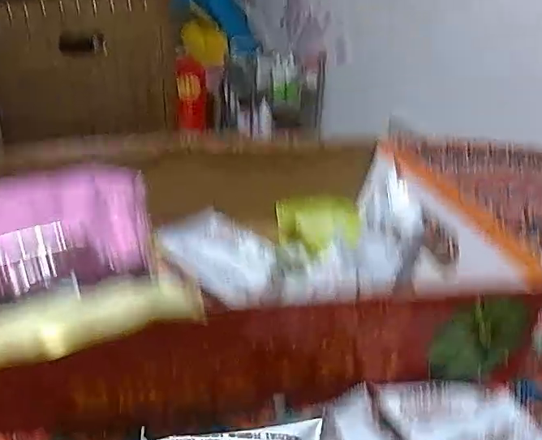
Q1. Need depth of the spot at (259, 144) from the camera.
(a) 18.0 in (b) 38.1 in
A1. a

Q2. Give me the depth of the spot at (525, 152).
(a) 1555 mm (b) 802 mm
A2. b

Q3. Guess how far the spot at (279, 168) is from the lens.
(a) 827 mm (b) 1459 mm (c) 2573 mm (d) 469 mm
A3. d

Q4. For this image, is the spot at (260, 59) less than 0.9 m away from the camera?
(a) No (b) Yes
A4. a

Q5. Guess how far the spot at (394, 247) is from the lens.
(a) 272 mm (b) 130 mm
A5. a

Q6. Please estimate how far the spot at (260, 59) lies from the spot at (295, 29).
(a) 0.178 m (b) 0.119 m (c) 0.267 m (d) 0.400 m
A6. d

